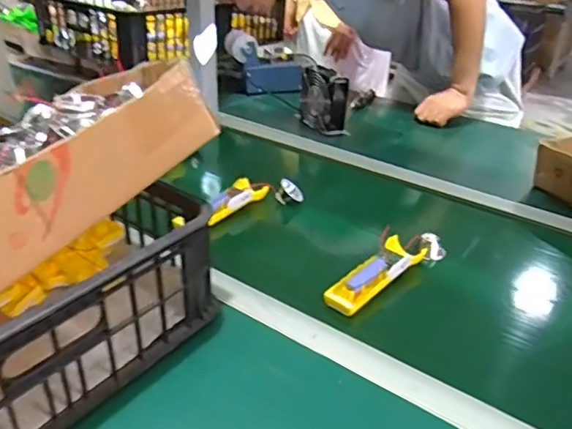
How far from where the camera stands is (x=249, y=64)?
128.5 centimetres

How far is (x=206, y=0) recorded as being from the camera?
104.6 cm

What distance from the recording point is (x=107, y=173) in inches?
17.58

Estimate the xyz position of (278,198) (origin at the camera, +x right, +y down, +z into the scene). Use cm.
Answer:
(-1.2, -2.6, 86.6)

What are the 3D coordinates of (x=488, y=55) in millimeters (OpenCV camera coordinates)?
(450, -354, 1214)

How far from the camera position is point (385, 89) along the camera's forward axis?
1.824 meters

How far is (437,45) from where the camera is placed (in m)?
1.215

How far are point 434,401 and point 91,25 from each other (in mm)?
1106

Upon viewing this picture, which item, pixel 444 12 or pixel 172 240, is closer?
pixel 172 240

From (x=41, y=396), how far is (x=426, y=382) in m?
0.360

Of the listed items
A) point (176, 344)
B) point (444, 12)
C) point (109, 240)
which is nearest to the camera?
point (176, 344)

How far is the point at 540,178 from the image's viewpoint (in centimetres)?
89.7

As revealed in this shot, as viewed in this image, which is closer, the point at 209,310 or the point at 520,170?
the point at 209,310

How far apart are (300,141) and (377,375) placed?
66.8 cm

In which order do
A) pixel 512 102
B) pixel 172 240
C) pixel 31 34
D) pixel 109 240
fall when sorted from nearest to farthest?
pixel 172 240 → pixel 109 240 → pixel 512 102 → pixel 31 34

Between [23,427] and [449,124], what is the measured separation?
993 millimetres

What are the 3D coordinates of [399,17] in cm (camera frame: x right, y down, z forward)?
(24.9, -43.4, 120.2)

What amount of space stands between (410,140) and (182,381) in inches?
32.84

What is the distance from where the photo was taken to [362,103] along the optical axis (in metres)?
1.285

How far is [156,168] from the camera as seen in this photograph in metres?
0.488

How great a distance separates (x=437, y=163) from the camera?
47.66 inches

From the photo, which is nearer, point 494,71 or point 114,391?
point 114,391

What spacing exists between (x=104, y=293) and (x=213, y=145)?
742 mm
